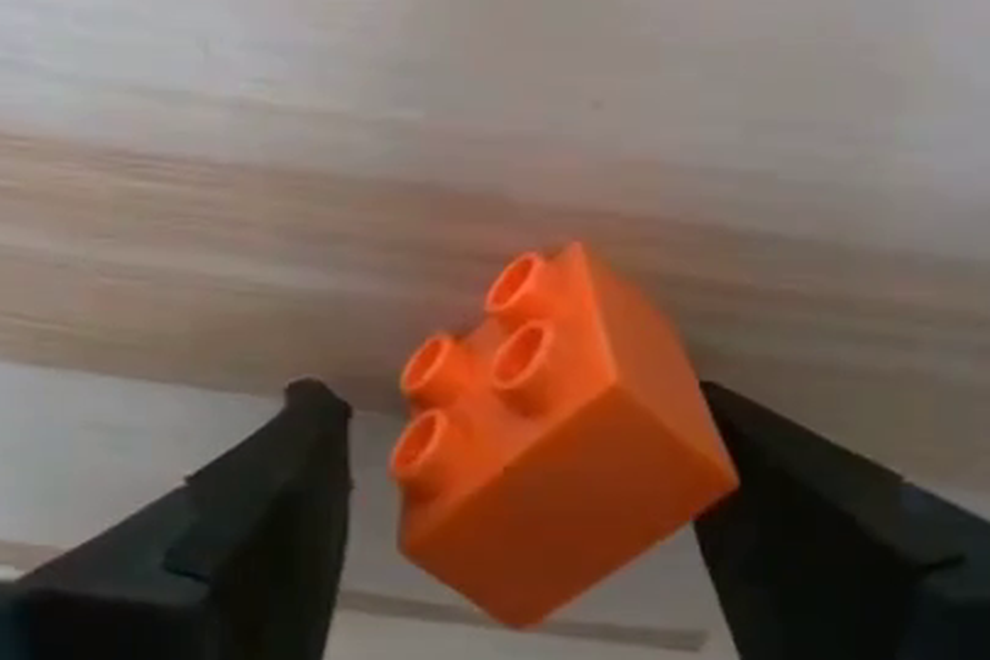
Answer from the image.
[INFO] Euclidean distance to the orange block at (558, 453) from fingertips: 3.6 centimetres
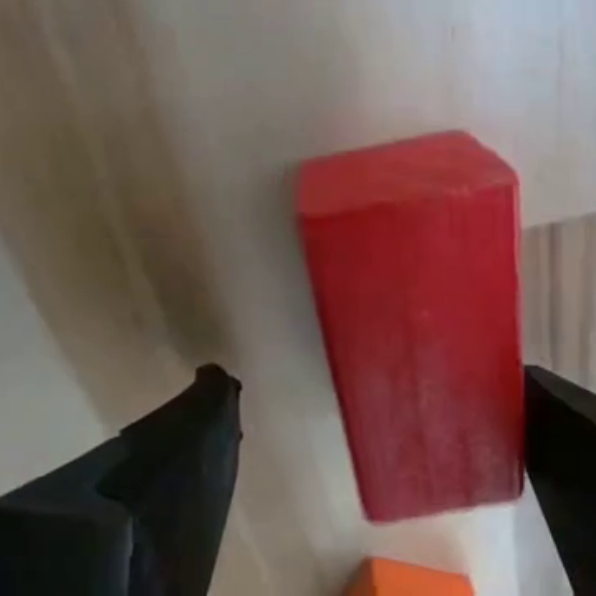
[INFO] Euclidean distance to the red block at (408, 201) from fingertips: 4.9 centimetres
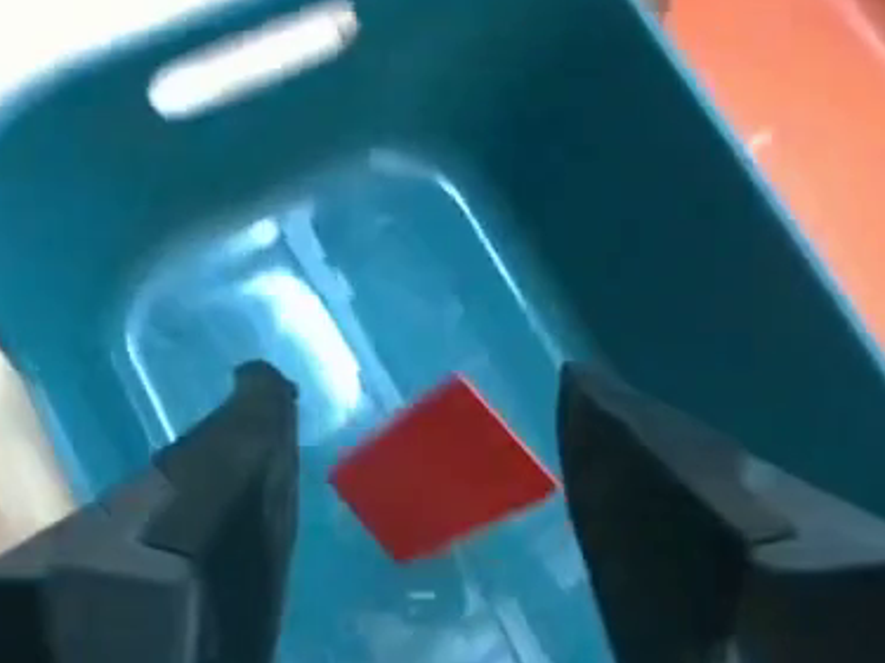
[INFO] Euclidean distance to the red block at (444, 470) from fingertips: 6.0 centimetres
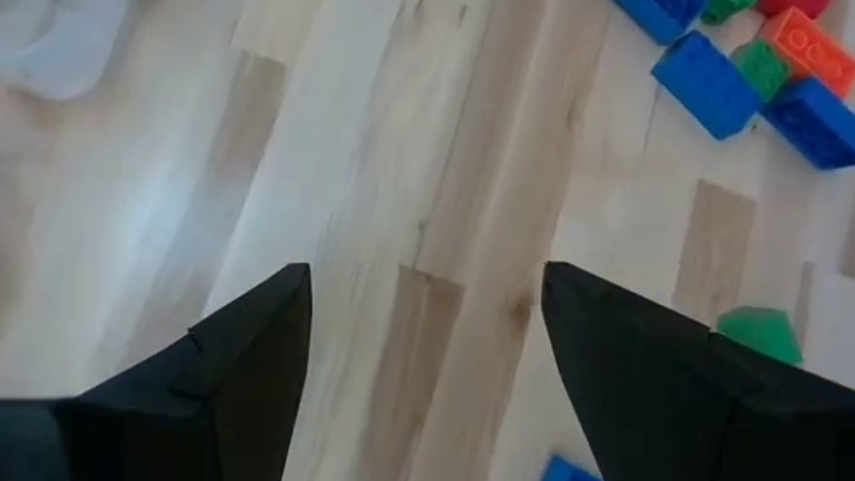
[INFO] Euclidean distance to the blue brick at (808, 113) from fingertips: 36.3 centimetres
